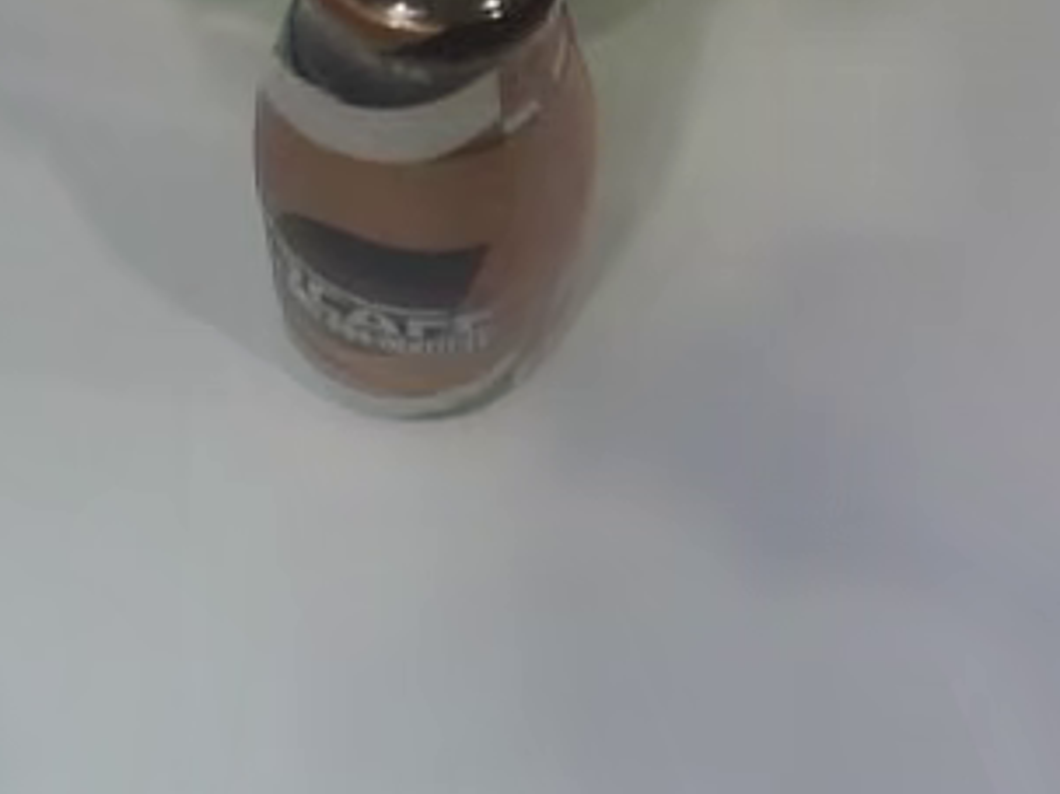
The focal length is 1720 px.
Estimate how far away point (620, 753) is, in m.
0.339
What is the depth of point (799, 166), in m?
0.369
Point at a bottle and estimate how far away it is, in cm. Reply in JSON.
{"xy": [428, 99], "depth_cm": 23.7}
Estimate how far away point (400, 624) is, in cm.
34.3
